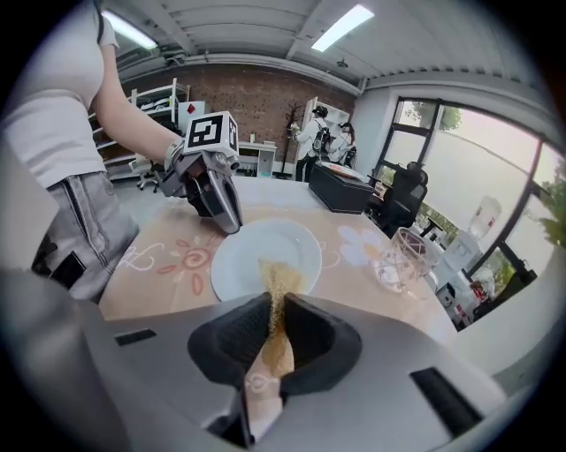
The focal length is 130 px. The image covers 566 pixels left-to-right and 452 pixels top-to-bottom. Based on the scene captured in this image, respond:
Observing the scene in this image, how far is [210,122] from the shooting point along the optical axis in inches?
5.96

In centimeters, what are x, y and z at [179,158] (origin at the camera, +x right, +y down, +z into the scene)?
(-14.7, -10.3, 15.7)

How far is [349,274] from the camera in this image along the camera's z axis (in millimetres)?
206

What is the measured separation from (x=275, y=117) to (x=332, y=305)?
11.076 feet

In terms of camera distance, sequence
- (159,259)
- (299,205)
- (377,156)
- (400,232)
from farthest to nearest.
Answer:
1. (377,156)
2. (299,205)
3. (400,232)
4. (159,259)

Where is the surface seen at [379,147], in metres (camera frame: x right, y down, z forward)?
(2.057, -1.650, 2.122)

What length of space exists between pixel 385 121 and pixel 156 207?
3.488m

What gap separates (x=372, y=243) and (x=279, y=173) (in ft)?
10.385

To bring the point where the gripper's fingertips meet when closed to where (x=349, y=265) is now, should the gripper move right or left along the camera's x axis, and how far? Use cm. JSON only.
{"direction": "right", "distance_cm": 13.4}

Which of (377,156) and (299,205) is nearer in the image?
(299,205)

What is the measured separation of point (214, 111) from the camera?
7.018 ft

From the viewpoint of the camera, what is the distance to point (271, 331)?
0.332 feet

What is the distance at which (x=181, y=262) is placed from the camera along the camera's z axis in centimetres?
16.9

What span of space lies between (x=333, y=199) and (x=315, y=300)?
33.3 centimetres

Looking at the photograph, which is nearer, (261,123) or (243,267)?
(243,267)

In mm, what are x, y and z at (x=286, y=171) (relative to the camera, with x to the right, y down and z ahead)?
(156, -1383, 3129)

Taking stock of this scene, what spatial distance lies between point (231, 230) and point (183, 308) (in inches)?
5.18

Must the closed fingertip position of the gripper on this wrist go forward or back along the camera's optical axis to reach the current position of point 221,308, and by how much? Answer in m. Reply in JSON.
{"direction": "back", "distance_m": 0.033}

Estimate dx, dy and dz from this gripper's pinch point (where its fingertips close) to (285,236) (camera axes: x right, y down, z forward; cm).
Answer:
(1.6, -4.0, 10.8)

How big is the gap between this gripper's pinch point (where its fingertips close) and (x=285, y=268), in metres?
0.023

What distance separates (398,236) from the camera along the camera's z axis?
0.581ft

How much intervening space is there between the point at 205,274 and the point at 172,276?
0.048 meters

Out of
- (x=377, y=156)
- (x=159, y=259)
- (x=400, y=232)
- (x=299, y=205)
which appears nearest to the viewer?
(x=159, y=259)

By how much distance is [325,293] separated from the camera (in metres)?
0.172

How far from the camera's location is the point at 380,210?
147.8cm

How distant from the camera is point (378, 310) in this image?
6.06 inches

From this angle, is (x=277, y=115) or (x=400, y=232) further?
(x=277, y=115)
